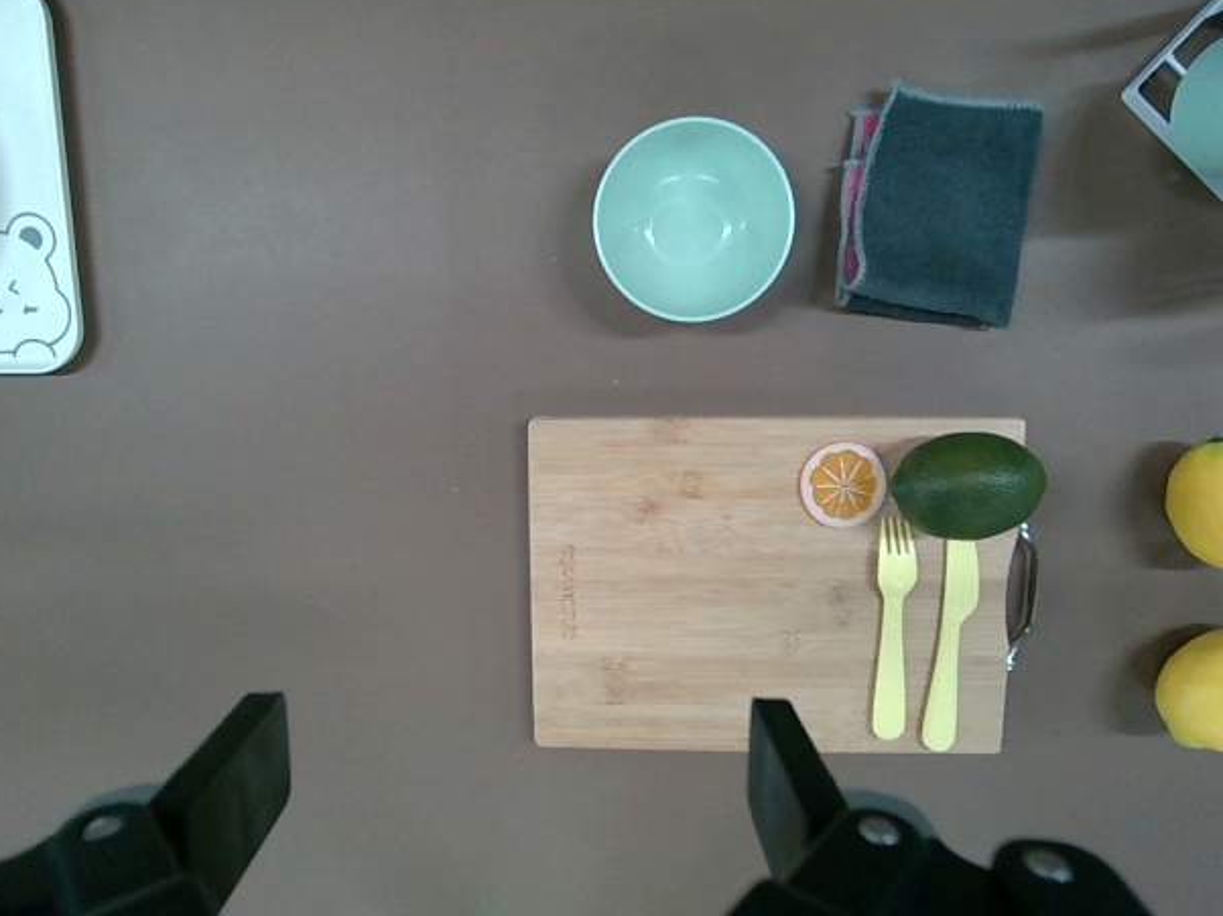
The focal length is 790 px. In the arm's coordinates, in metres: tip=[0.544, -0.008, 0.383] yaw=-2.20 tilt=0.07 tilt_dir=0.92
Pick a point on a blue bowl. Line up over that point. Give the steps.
Blue bowl: pixel (691, 224)
Spot straight below the gripper: (595, 456)
Offset right in the picture ≈ 0.065 m
Offset up in the picture ≈ 0.154 m
Picture right, in the arm's axes = (cos(yaw), sin(yaw)) = (cos(-2.20), sin(-2.20)) = (-0.589, -0.808)
Picture up, in the arm's axes = (-sin(yaw), cos(yaw)) = (0.808, -0.589)
Move = offset right × picture right + offset up × picture up = 0.065 × (-0.589, -0.808) + 0.154 × (0.808, -0.589) = (0.086, -0.143) m
New position = tip + move = (0.544, -0.008) + (0.086, -0.143) = (0.630, -0.151) m
Distance to move = √(0.086² + (-0.143)²) = 0.167 m
Lined up before moving (within 0.02 m)? 0.167 ≥ 0.02, so no
